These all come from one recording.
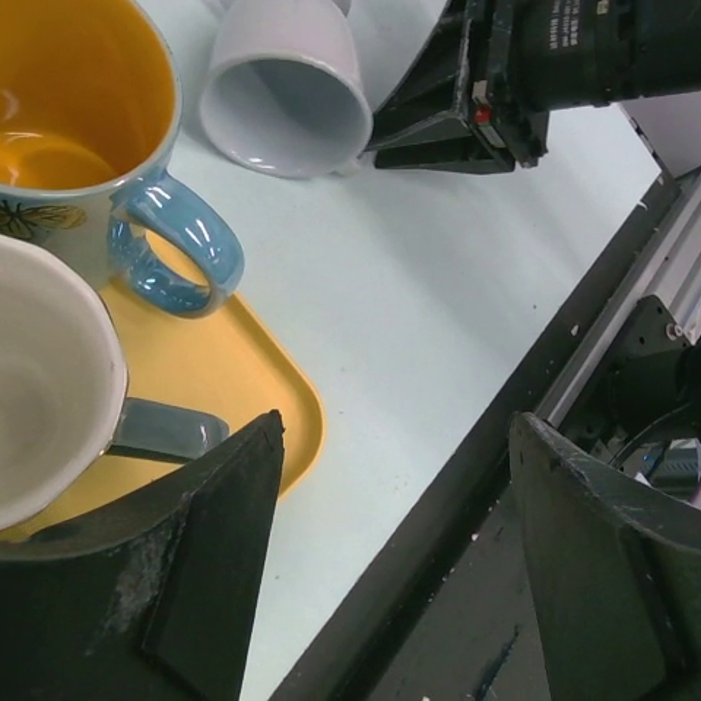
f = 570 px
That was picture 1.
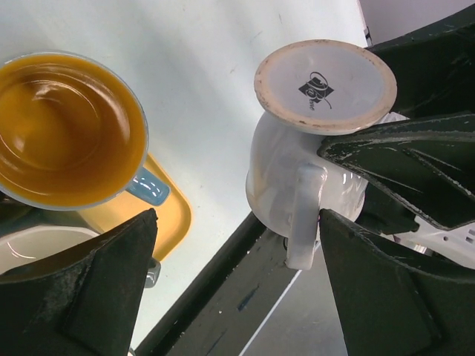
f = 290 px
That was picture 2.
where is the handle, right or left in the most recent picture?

right

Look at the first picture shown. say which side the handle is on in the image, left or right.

left

